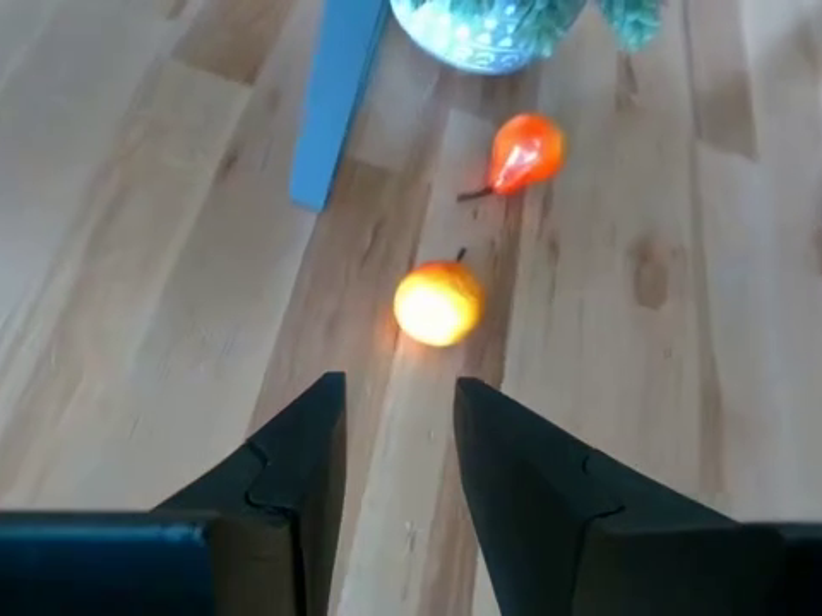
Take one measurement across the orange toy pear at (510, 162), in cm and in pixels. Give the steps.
Real size: about 2.5 cm
Endpoints: (492, 151), (540, 181)
Size in pixels = sqrt((540 - 492)^2 + (181 - 151)^2) = 57 px
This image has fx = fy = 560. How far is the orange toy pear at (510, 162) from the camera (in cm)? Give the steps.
Distance from the camera = focal length * real size / size in pixels = 560 * 2.5 / 57 = 24.6 cm
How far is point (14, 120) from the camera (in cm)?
21.5
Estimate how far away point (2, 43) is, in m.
0.23
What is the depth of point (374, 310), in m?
0.22
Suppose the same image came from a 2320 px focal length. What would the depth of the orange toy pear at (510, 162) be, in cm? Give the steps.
Distance from the camera = focal length * real size / size in pixels = 2320 * 2.5 / 57 = 101.8 cm
